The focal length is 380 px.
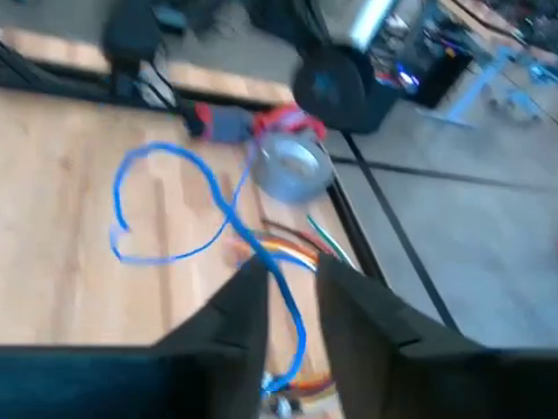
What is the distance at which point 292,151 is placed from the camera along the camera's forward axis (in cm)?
66.8

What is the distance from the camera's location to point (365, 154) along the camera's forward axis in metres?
2.561

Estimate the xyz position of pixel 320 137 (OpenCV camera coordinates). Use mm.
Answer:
(78, -138, 729)

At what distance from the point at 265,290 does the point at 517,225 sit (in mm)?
3143

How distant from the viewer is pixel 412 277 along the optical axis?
6.381 ft

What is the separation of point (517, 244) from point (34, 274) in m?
2.843

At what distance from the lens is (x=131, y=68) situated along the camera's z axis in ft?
1.970

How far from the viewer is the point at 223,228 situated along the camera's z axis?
55.0 cm

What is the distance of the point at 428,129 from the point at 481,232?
1.106 metres

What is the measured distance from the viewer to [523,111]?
14.292 ft

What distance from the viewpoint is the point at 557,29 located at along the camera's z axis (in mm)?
3274

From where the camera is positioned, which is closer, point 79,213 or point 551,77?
point 79,213

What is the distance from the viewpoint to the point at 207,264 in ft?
1.638

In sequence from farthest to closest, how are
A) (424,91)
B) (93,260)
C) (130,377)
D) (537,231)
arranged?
(424,91), (537,231), (93,260), (130,377)

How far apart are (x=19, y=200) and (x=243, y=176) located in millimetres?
330

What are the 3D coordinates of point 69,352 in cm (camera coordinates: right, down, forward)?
(-2.0, 1.3, 3.4)

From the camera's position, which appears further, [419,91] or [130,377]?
[419,91]
